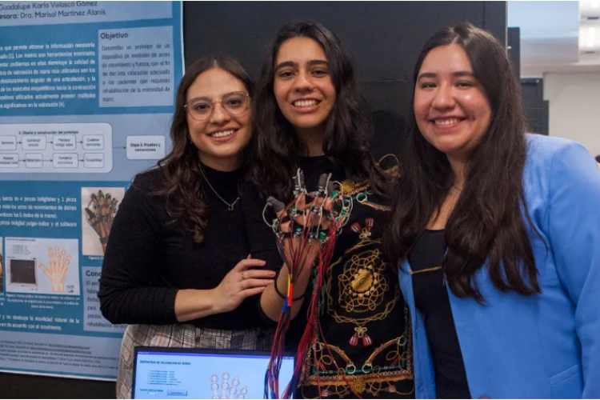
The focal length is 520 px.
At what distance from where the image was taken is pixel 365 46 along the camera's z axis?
5.83ft

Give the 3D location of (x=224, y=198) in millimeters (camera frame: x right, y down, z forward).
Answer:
(-230, -6, 1597)

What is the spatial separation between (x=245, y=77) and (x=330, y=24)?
399 millimetres

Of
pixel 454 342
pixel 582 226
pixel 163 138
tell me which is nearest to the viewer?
pixel 582 226

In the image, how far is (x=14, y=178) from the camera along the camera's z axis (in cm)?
208

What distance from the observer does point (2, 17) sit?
2.04 m

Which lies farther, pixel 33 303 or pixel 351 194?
pixel 33 303

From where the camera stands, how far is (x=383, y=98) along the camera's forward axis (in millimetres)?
1777

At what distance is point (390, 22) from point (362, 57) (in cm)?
15

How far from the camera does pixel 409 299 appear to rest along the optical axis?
1342 mm

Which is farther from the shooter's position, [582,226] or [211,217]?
[211,217]

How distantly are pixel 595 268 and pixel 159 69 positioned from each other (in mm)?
1515

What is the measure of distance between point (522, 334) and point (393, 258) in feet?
1.17

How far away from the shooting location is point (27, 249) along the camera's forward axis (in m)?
2.08

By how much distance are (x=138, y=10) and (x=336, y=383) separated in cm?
145

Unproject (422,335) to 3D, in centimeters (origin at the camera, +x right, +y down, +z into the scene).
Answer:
(31, 35, 135)

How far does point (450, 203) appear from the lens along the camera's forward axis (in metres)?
1.35

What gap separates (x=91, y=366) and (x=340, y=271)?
3.83ft

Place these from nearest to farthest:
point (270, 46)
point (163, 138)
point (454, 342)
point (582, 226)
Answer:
point (582, 226), point (454, 342), point (270, 46), point (163, 138)

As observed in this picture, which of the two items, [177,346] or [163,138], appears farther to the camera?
[163,138]

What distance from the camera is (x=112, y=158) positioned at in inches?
77.0

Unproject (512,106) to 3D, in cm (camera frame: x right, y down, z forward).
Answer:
(50, -22, 123)

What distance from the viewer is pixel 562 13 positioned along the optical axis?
5984mm
